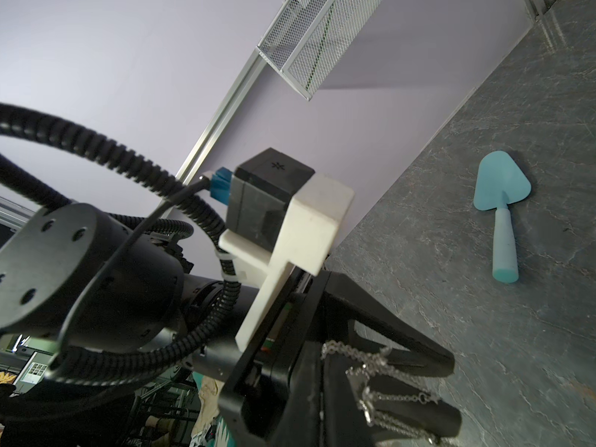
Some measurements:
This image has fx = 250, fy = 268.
> Which of these two is further from the camera: pixel 392,269, pixel 479,415?
A: pixel 479,415 B: pixel 392,269
B
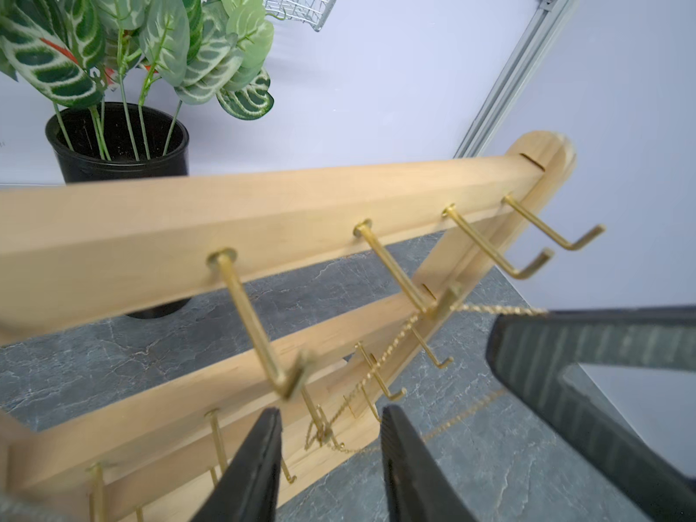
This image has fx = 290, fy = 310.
> Which of these two is further from the camera: pixel 660,269, pixel 36,52?
A: pixel 36,52 B: pixel 660,269
B
